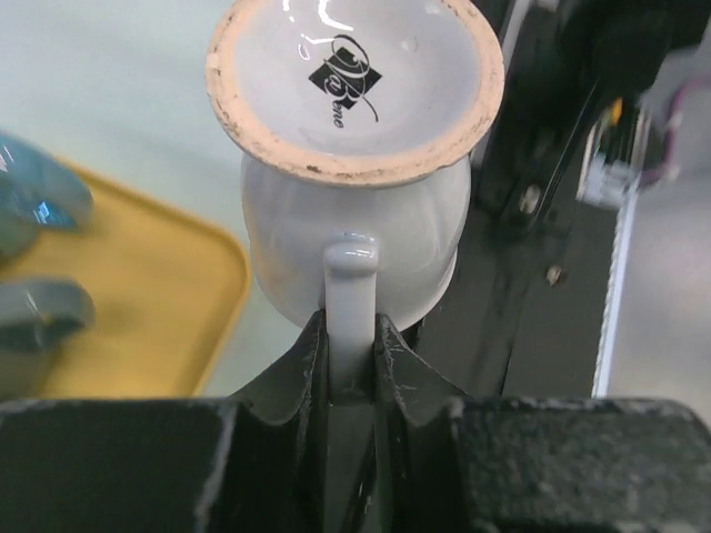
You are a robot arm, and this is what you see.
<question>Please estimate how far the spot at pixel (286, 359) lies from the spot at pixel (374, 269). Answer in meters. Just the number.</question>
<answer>0.033</answer>
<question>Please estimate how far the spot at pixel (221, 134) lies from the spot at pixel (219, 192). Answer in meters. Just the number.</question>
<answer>0.044</answer>
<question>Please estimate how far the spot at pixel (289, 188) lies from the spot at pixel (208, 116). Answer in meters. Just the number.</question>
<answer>0.228</answer>
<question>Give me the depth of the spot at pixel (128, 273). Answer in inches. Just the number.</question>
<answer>10.3</answer>
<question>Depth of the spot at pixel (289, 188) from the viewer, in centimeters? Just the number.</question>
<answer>10.9</answer>
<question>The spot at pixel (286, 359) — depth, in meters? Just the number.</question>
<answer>0.103</answer>
